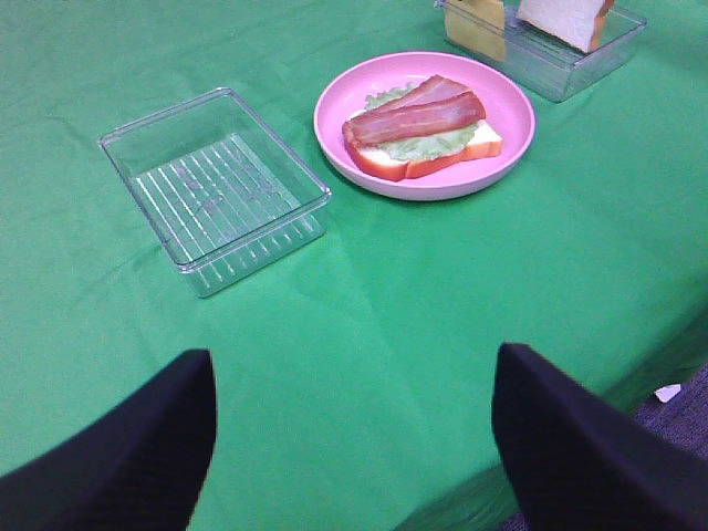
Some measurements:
<question>Is it true that the part of the plate @ [510, 111] is anywhere but the right half of the image?
[a] yes [b] no</question>
<answer>b</answer>
<question>Pulling the plate @ [510, 111] to centre it in the picture: is the leading edge its left or right side?
[a] left [b] right</question>
<answer>a</answer>
